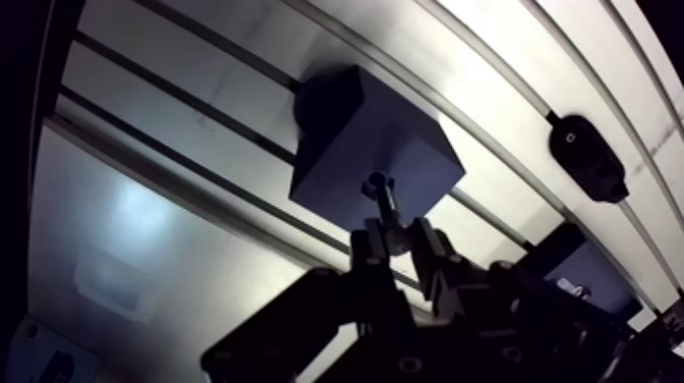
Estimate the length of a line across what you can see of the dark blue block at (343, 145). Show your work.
True span ~ 10.9 cm
Edges: (294, 110), (430, 208)
Span in the image = sqrt((430 - 294)**2 + (208 - 110)**2) = 168 px
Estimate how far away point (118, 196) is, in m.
0.30
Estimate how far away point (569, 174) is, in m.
0.28
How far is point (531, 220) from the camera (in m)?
0.32
